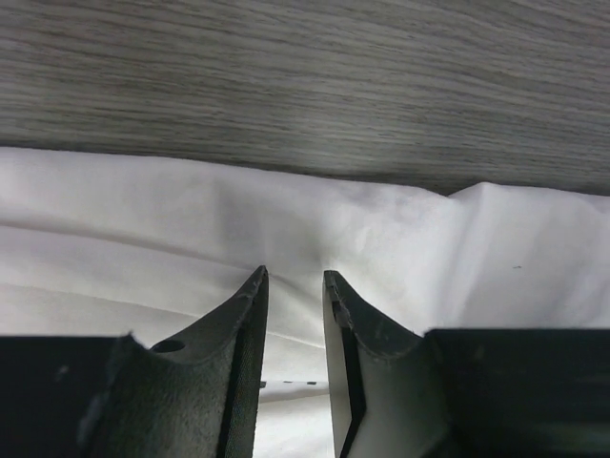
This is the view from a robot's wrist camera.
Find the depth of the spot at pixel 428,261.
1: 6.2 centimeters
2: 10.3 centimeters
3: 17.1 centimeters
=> 3
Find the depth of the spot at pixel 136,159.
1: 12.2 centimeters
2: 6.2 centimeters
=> 1
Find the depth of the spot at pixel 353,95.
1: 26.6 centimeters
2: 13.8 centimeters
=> 2
